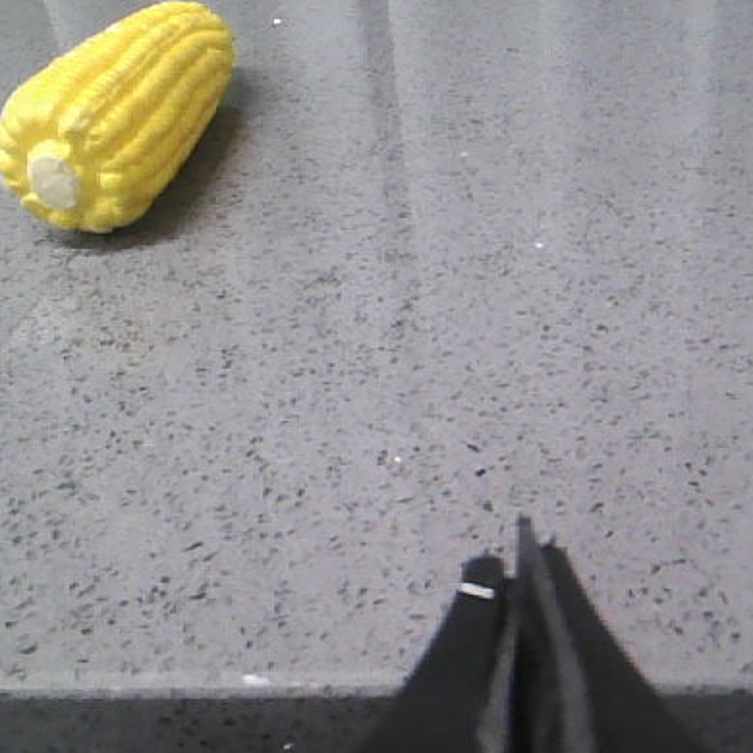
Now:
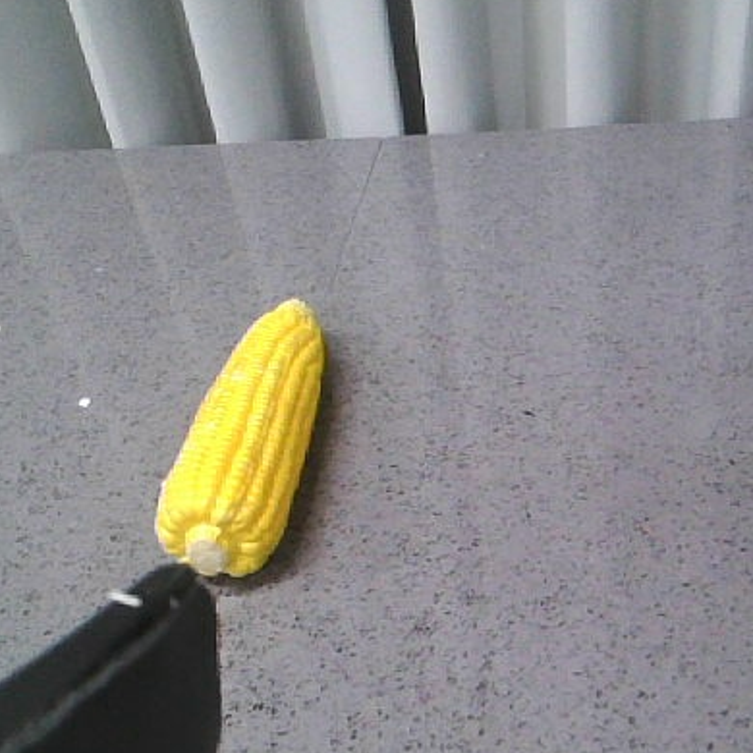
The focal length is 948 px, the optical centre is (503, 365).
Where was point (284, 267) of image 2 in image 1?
hidden
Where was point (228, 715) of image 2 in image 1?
[66, 350]
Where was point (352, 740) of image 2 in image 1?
[225, 369]
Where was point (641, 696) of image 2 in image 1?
[601, 329]
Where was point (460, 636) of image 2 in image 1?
[375, 285]
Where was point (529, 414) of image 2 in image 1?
[477, 122]
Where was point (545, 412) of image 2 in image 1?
[495, 120]
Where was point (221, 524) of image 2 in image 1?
[70, 136]
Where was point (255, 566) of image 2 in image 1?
[120, 214]
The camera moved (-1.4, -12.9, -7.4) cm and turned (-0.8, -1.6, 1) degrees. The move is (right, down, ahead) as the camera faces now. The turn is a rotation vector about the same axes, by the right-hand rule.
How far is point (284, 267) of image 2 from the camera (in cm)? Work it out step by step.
Match in image 1: hidden, so can't triangulate
Depth ≈ 60.2 cm
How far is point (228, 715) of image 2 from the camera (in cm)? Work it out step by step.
Match in image 1: (66, 350)
Lens distortion: small
Without the rotation = (66, 350) rotated by (0.8, 1.6, -1) degrees = (97, 344)
Disparity in y = 344 - 715 = -371 px
Pixels from centre = 344 - 365 = -21 px
Depth = (focal length * move down - pixels from centre * move ahead) / disparity = (948 * (-12.9) - (-21) * (-7.4)) / (-371) = (-12229.2 - 155.4) / (-371) = -12384.6 / (-371) = 33.4 cm
